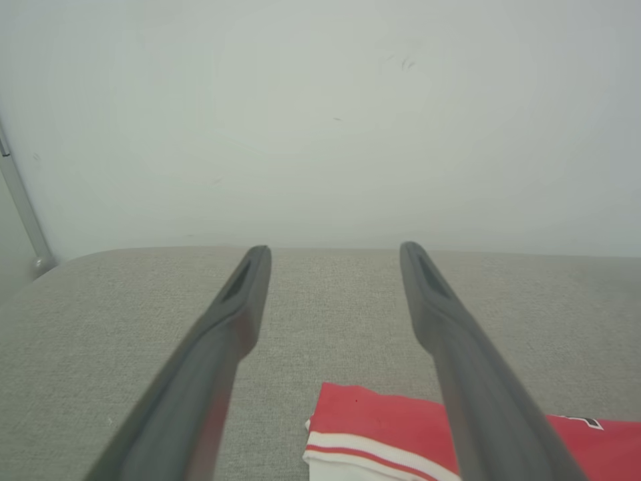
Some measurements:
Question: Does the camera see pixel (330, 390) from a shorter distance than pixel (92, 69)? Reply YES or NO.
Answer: YES.

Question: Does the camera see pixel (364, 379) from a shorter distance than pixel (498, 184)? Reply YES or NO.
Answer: YES.

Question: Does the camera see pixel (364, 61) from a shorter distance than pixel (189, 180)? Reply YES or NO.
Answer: YES.

